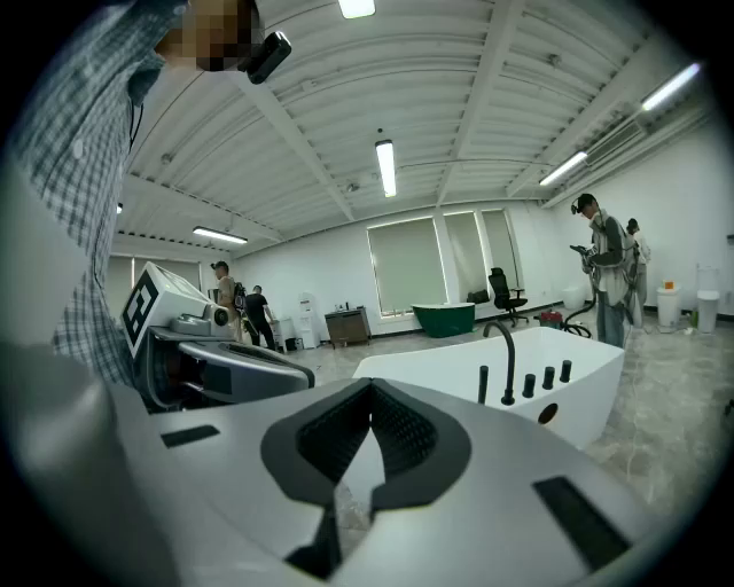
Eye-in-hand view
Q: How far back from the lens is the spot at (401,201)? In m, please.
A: 3.63
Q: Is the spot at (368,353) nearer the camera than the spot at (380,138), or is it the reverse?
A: spot at (380,138)
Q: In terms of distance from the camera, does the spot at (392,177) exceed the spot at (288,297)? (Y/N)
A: N
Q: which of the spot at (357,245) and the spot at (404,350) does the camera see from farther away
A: spot at (357,245)
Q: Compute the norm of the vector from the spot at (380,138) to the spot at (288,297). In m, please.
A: 4.05
